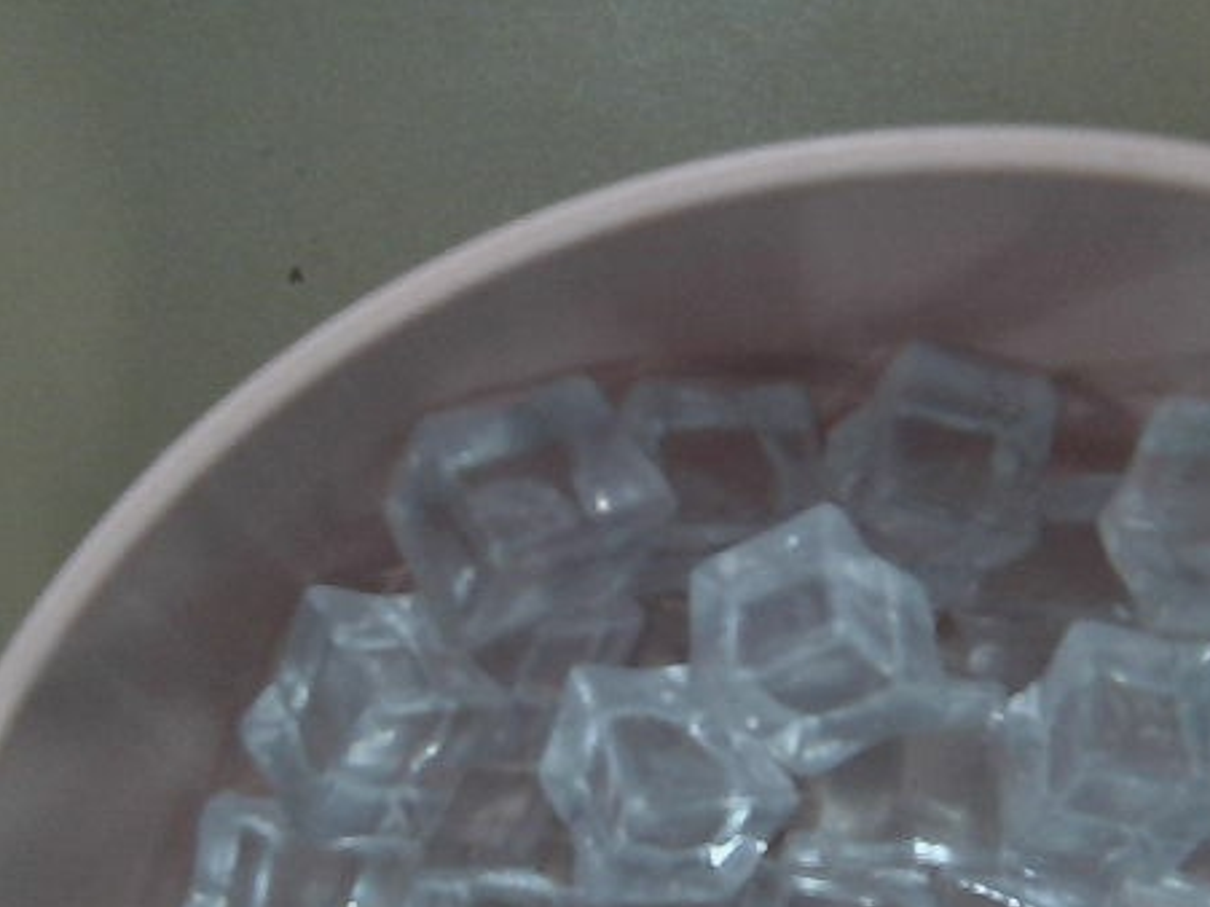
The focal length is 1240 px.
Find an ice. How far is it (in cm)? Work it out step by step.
Pixel: (669, 803)
Edges: (543, 784), (790, 784)
Span in pixels = 790 - 543 = 247 px
Actual span ≈ 3.0 cm
Distance from the camera = focal length × actual span / span in pixels = 1240 × 3.0 / 247 = 15.1 cm
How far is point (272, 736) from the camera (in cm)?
14.6
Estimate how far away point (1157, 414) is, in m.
0.133
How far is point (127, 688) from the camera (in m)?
0.122
